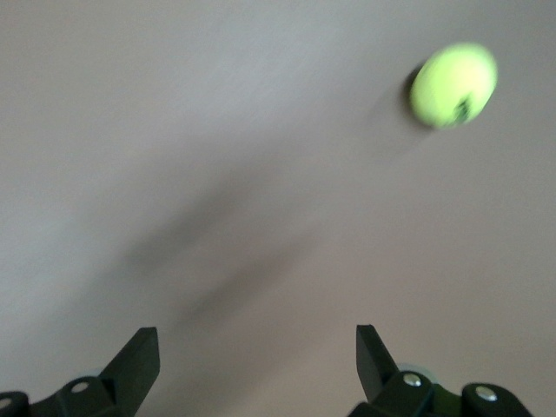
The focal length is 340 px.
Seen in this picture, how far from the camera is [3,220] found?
320 millimetres

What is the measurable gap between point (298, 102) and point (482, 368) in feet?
1.403

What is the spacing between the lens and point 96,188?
1.066ft

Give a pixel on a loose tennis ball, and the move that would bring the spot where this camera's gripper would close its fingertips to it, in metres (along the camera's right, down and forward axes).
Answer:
[453,85], offset (0.163, -0.169, 0.129)

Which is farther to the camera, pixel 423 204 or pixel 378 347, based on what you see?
pixel 423 204

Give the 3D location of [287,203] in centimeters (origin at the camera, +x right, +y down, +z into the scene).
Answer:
(0.8, -0.7, 35.5)

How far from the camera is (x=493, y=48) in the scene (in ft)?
1.129

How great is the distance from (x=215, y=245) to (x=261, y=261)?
0.177 ft

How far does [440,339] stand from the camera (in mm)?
427

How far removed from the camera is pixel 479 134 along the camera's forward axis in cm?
36.5

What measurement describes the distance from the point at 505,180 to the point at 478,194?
36 millimetres

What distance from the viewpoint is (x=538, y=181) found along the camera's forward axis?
15.35 inches

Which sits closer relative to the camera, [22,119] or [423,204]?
[22,119]

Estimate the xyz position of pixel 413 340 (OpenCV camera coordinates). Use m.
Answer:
(0.169, 0.164, 0.422)

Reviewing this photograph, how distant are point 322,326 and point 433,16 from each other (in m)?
0.350

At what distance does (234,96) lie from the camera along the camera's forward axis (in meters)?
0.321

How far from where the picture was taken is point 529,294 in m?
0.430

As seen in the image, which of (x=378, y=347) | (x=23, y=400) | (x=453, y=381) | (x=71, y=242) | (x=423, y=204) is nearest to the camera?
(x=23, y=400)
